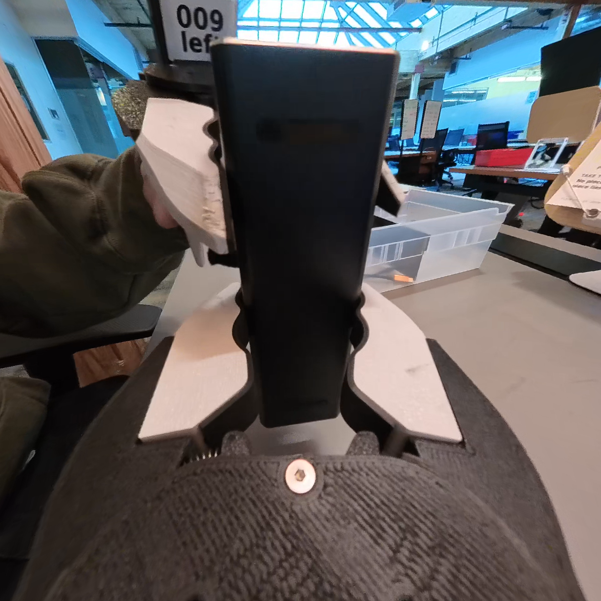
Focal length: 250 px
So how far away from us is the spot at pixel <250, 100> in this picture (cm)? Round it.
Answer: The spot at pixel <250, 100> sits about 6 cm away.
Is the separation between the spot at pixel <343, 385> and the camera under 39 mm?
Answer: nope
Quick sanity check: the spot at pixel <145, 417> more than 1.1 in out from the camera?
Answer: yep
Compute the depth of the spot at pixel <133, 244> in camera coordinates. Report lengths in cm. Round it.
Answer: Approximately 19 cm.
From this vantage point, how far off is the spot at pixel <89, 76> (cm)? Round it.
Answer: About 399 cm.
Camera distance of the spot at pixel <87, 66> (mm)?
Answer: I'd say 4007 mm.
